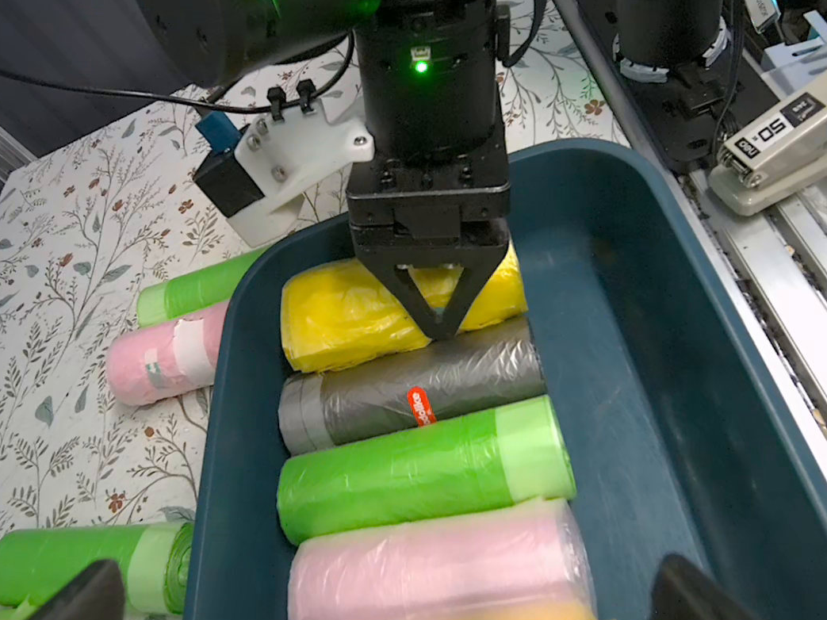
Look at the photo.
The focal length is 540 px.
The off-center distance of the yellow roll at (346, 319) from the gripper centerline is 0.8 in to the left.
Counting only the direction the gripper points, the yellow roll at (346, 319) is ahead of the jaw tips by 7.4 in.
